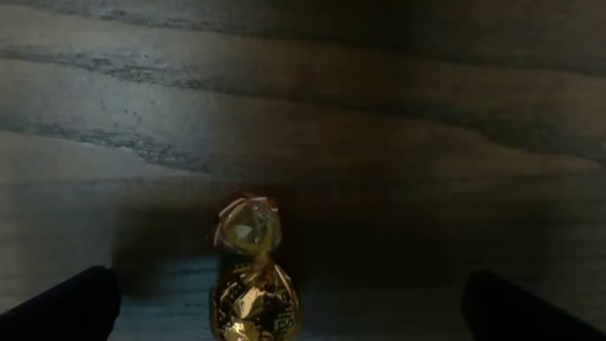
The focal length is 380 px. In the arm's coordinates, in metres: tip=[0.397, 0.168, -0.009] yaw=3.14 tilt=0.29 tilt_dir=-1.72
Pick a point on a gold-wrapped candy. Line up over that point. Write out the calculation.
Gold-wrapped candy: pixel (254, 303)
Spot straight below the gripper: (295, 269)
Offset right in the image: about -0.010 m
Offset up in the image: about -0.003 m
Image right, in the arm's axes = (cos(yaw), sin(yaw)) = (cos(3.14), sin(3.14)) = (-1.000, 0.002)
Image up, in the arm's axes = (-sin(yaw), cos(yaw)) = (-0.002, -1.000)
Move = offset right * image right + offset up * image up = -0.010 * (-1.000, 0.002) + (-0.003) * (-0.002, -1.000) = (0.010, 0.003) m
Goal = tip + move = (0.397, 0.168) + (0.010, 0.003) = (0.407, 0.171) m
Length of the move = sqrt(0.010^2 + 0.003^2) = 0.010 m
Already lined up (within 0.02 m)? 0.010 < 0.02, so yes
